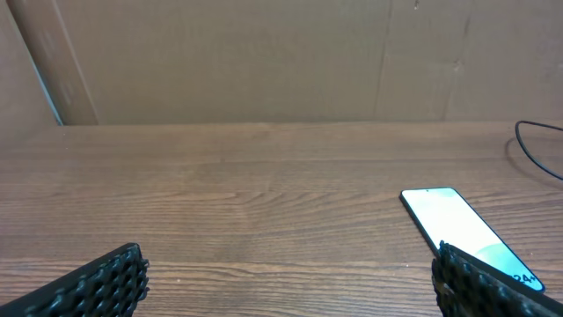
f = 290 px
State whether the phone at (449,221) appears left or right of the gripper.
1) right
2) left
1) right

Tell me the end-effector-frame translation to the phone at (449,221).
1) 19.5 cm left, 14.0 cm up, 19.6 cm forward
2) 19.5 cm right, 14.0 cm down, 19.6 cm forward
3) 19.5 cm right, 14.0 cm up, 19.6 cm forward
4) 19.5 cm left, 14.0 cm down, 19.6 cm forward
2) 19.5 cm right, 14.0 cm down, 19.6 cm forward

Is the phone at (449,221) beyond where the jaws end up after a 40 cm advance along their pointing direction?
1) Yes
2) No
2) No

